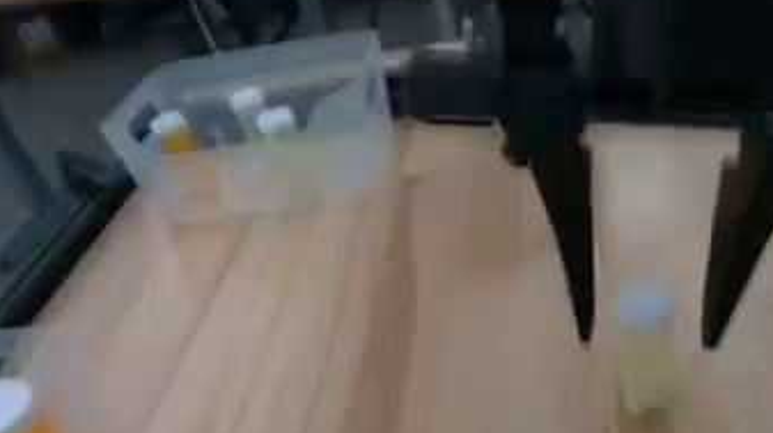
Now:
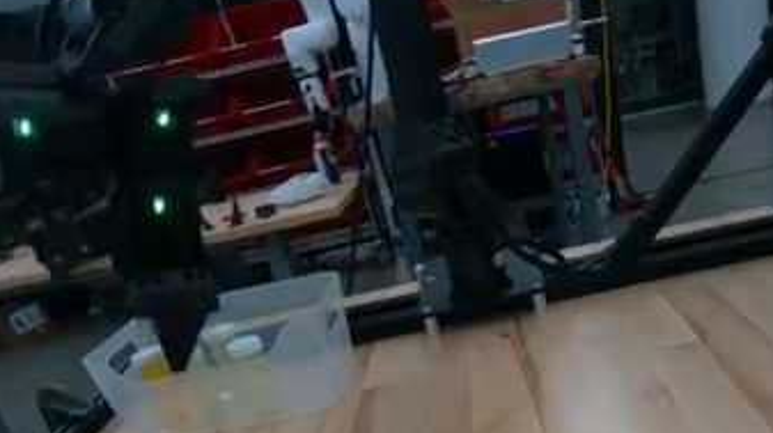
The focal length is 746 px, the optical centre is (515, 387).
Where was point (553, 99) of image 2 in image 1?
out of view
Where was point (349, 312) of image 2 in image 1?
[389, 81]
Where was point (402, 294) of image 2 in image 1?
[447, 54]
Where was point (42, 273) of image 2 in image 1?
out of view
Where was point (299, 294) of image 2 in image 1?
[334, 55]
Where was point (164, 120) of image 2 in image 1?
moved
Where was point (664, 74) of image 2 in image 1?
out of view
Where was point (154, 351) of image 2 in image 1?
[176, 119]
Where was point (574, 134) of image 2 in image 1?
out of view
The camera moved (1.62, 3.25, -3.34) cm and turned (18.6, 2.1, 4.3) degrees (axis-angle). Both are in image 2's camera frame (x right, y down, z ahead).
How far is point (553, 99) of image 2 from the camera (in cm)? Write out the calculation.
Same point in image 1: out of view, so can't triangulate
Depth by eye: about 266.5 cm
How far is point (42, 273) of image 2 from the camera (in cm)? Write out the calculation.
Same point in image 1: out of view, so can't triangulate
Depth by eye: about 204.5 cm
